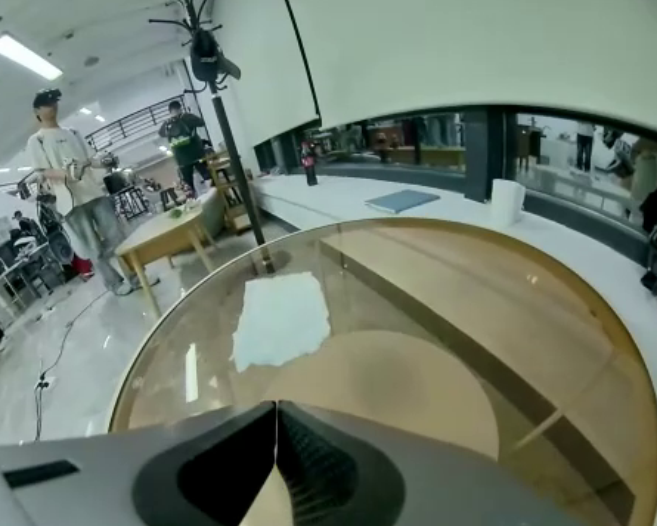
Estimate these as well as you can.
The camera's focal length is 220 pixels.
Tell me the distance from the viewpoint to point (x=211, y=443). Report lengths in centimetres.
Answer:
It's roughly 5.0 centimetres from the lens.
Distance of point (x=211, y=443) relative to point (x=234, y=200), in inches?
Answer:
Somewhere around 98.2 inches.
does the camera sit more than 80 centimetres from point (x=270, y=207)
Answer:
yes
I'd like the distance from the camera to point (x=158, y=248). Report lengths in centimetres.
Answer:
87.0 centimetres, roughly.
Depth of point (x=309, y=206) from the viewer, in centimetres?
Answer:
About 121.9 centimetres.
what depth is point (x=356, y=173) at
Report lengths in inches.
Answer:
Depth: 51.0 inches.
